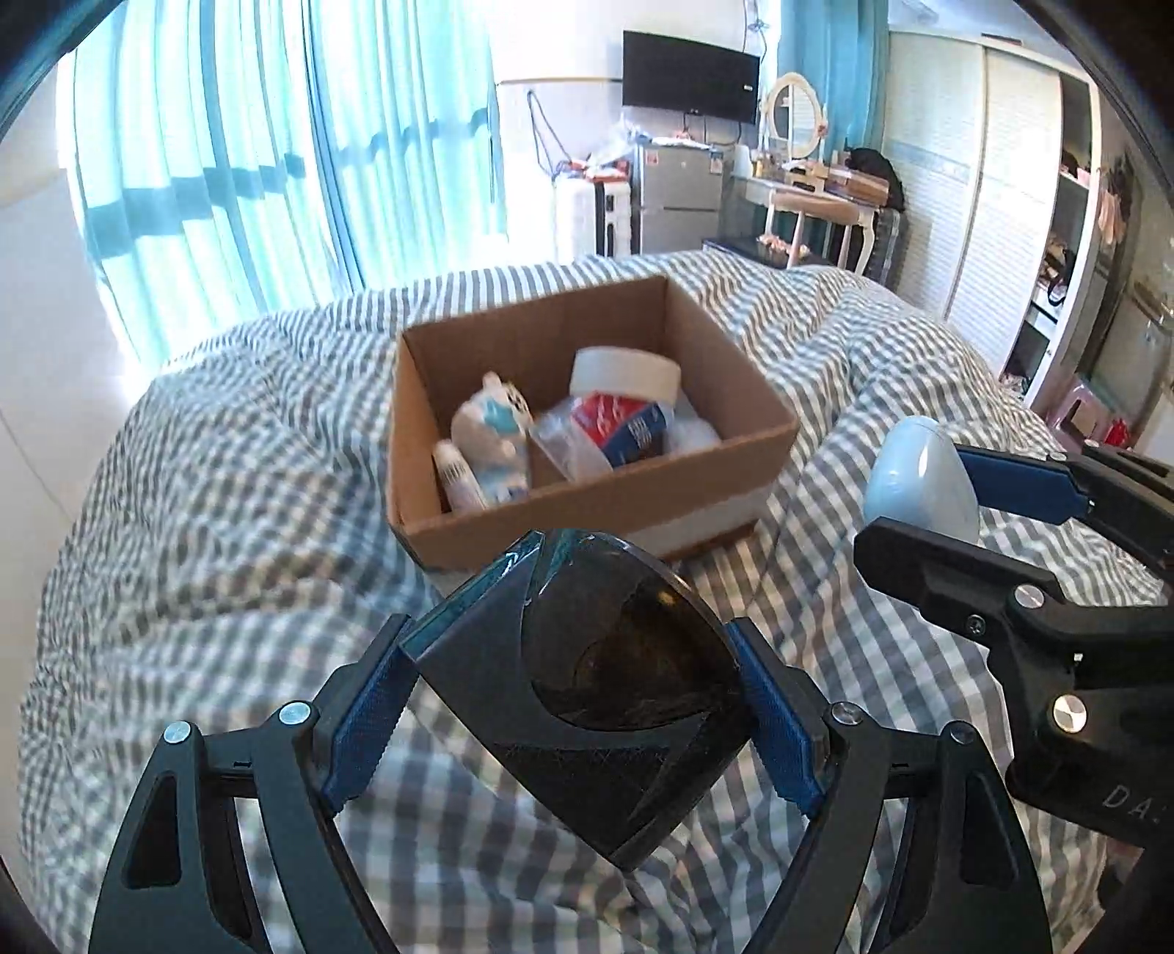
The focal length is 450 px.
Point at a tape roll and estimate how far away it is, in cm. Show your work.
Position in the image: (625, 372)
Opposite edges: (573, 369), (679, 381)
Apparent size = sqrt((679 - 573)^2 + (381 - 369)^2) = 107 px
True size ≈ 7.2 cm
Distance = focal length * true size / apparent size = 450 * 7.2 / 107 = 30.3 cm
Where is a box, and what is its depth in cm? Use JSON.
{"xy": [695, 501], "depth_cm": 23.7}
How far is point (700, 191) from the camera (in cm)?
160.8
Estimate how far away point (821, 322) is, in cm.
50.7
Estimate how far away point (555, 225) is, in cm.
193.4
